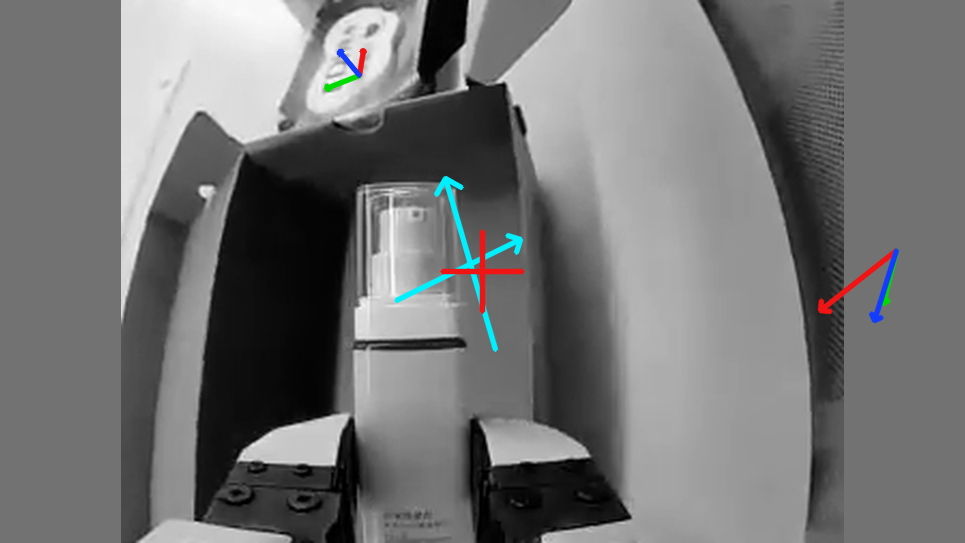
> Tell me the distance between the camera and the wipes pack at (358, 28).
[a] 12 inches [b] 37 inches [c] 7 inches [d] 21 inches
[a] 12 inches
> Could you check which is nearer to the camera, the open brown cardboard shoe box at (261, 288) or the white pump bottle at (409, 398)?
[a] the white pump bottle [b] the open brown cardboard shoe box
[a] the white pump bottle
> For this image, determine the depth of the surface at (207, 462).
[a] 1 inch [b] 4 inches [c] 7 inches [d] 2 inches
[c] 7 inches
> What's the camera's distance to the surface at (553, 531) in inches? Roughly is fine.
3 inches
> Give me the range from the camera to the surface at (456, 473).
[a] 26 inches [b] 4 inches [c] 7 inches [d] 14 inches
[b] 4 inches
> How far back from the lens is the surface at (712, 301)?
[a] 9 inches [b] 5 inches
[a] 9 inches
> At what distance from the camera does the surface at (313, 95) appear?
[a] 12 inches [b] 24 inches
[a] 12 inches
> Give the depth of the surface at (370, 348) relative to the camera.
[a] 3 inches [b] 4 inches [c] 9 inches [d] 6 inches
[b] 4 inches
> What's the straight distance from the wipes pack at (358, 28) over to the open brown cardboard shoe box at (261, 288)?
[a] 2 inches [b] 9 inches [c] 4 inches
[b] 9 inches
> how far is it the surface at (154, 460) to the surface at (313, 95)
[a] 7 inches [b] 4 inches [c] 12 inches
[c] 12 inches
